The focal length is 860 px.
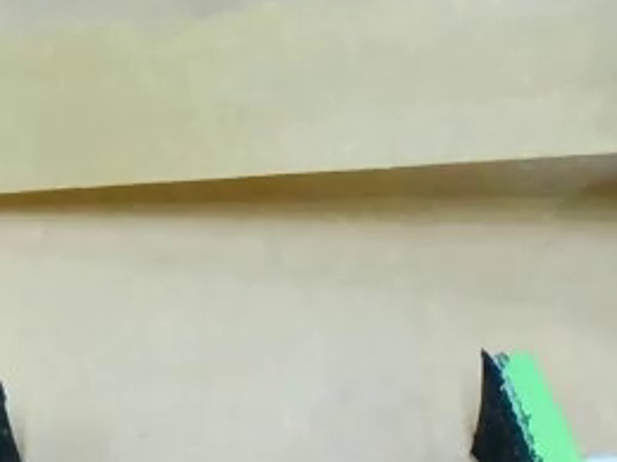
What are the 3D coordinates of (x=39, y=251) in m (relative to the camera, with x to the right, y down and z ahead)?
(-0.055, 0.004, 0.173)

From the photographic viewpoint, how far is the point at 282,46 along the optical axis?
0.20 meters

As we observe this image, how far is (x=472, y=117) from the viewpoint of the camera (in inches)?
7.58

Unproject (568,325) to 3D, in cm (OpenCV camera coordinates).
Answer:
(5.0, 1.8, 16.3)

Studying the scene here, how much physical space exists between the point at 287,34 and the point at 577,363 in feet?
0.34

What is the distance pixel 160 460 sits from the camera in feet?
0.48

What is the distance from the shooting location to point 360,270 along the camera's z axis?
0.555ft

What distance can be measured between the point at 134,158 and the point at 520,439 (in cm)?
10.6

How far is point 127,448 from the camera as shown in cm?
14.7

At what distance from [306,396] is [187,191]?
0.188 ft

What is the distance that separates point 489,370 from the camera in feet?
0.46

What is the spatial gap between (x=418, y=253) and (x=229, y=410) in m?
0.05

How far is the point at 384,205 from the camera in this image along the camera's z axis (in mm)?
187

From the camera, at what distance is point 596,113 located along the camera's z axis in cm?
19.3

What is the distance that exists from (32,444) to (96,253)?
0.139 ft

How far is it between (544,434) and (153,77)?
125 millimetres

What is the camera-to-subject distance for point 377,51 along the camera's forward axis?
0.20m

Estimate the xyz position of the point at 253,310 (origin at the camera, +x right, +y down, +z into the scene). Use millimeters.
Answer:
(-10, 15, 163)
